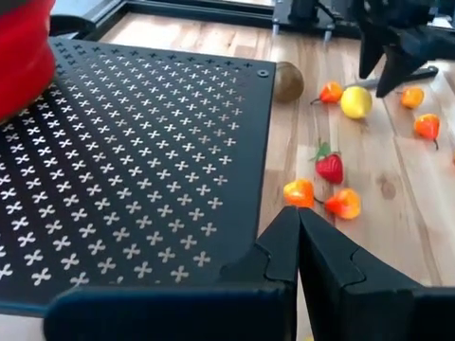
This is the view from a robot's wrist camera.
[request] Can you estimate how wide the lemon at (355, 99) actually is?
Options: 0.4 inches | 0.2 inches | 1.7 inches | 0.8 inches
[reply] 1.7 inches
